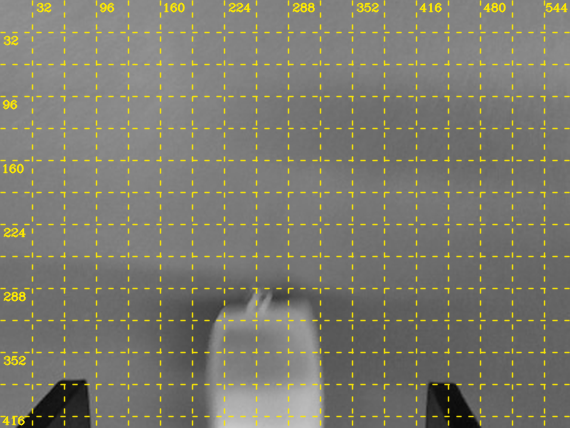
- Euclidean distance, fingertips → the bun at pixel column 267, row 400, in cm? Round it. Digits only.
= 2
